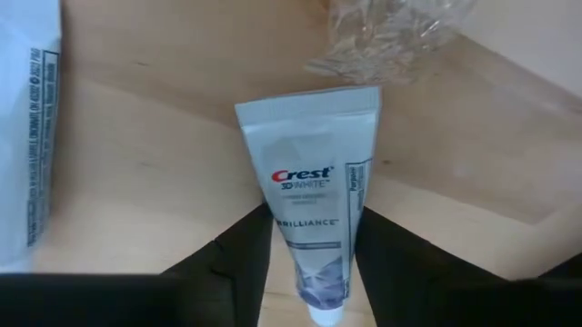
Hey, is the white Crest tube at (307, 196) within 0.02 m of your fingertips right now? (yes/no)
No
